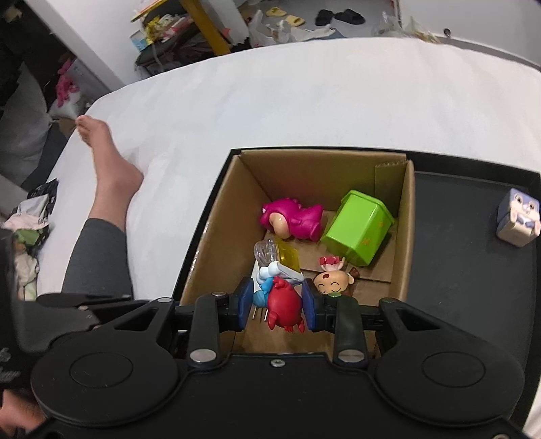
How far does the camera sit from the box at (258,177)? Use a full sentence.
The range from the camera to the box at (258,177) is 25.1 cm.
Need the pink toy at (284,217)'s length. Use a full sentence.
Based on the photo, the length of the pink toy at (284,217) is estimated at 6.1 cm.
In this image, is the pink toy at (284,217) narrower than 8 cm?
Yes.
Length of the straight line joining the pink toy at (284,217) and the box at (258,177)? Use a full sentence.
The direct distance between the pink toy at (284,217) and the box at (258,177) works out to 4.8 cm.
What's the distance to the red toy at (284,304) from the camera position? Use a full sentence.
The distance between the camera and the red toy at (284,304) comes out to 12.1 cm.
